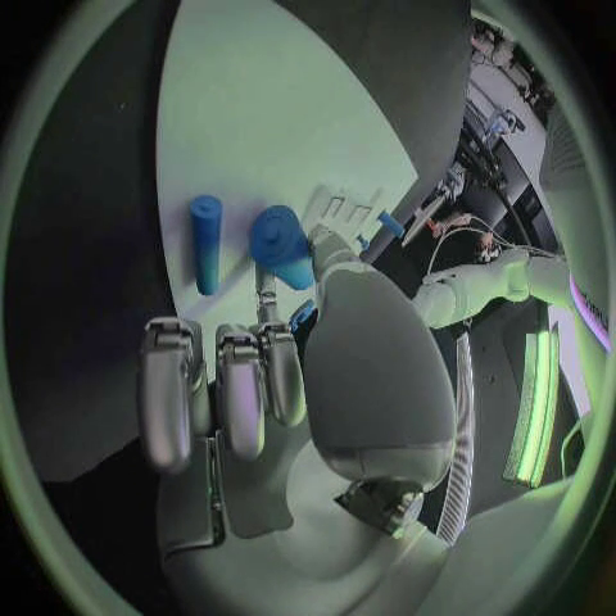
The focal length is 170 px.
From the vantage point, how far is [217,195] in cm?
7.5

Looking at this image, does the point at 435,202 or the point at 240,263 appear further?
the point at 435,202

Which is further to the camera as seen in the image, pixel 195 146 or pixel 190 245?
pixel 190 245

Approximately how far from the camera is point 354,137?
0.336 feet

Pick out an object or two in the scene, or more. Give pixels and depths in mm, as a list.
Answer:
- blue rod [205,243]: 71 mm

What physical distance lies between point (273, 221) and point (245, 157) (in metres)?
0.039

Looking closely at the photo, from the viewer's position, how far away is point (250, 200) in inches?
3.66

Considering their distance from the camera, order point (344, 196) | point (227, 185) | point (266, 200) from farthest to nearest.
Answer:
point (344, 196)
point (266, 200)
point (227, 185)

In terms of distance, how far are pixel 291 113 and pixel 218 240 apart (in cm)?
6.4

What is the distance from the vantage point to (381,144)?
0.409 ft

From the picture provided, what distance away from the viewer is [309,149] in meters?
0.090

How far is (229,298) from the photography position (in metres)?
0.151

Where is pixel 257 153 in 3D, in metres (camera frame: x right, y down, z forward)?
(-0.023, -0.063, 0.072)

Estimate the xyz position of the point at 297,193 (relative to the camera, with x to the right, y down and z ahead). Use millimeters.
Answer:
(-5, -66, 113)

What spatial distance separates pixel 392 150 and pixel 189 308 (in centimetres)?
23.0

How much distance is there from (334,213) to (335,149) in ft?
0.152

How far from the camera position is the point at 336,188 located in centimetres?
13.8

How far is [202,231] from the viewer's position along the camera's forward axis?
0.066m
